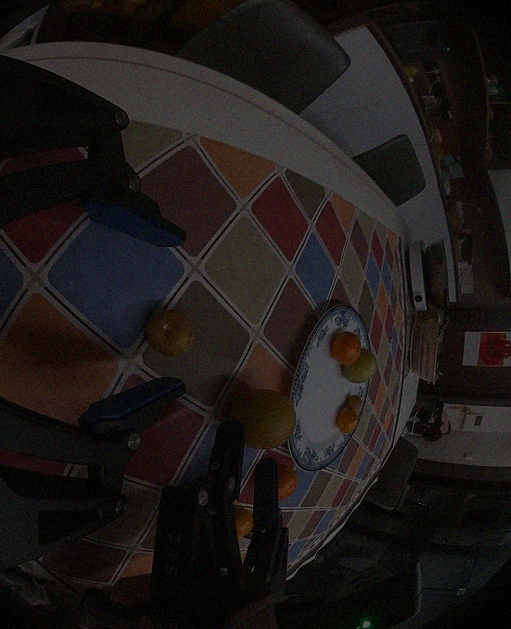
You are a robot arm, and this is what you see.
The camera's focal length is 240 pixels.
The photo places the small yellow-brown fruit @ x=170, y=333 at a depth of thirteen centimetres.
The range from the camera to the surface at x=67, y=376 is eleven centimetres.
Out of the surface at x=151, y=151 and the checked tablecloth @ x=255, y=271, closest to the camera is the surface at x=151, y=151.
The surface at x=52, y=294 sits ten centimetres from the camera.
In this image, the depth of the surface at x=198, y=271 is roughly sixteen centimetres.
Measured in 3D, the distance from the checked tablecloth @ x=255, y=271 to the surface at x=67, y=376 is sixteen centimetres.
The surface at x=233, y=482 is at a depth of ten centimetres.
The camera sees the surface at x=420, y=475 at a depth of one hundred nineteen centimetres.
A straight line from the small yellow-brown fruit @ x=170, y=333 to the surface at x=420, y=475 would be two hundred twenty-one centimetres long.
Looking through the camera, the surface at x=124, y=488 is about twelve centimetres away.
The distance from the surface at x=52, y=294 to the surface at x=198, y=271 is ten centimetres.
